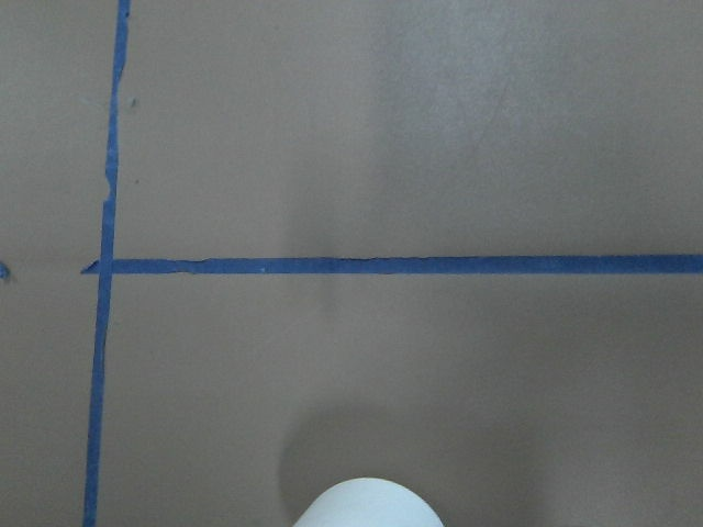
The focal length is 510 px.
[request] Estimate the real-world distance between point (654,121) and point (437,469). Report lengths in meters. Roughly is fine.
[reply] 0.23 meters
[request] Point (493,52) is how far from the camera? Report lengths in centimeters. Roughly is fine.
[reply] 30 centimeters
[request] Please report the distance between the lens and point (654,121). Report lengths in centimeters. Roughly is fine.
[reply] 28 centimeters
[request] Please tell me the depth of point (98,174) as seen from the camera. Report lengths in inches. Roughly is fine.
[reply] 14 inches
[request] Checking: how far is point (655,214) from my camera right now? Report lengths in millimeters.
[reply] 273 millimeters
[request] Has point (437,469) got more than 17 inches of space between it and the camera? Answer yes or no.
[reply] no
